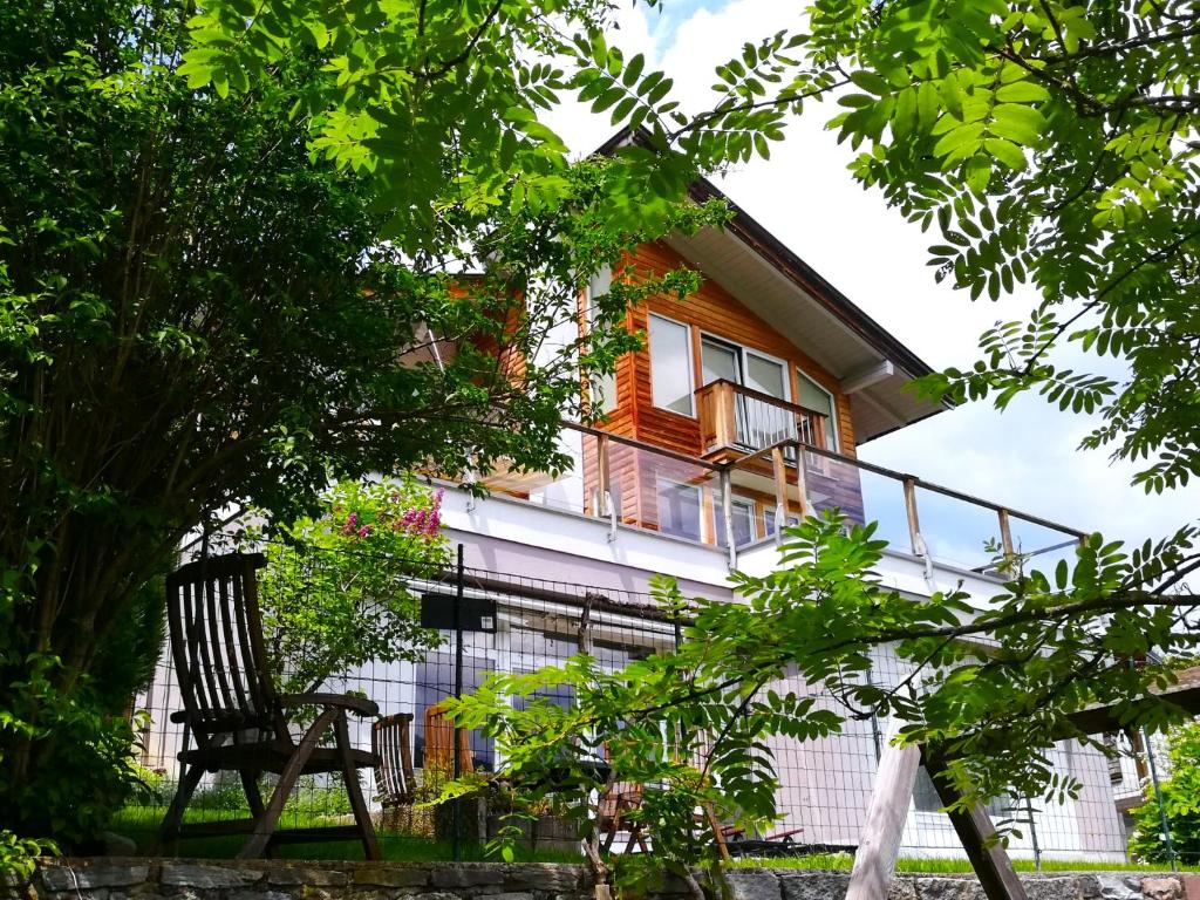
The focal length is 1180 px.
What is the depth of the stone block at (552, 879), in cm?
561.7
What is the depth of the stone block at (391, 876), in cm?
518.0
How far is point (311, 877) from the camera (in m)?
4.945
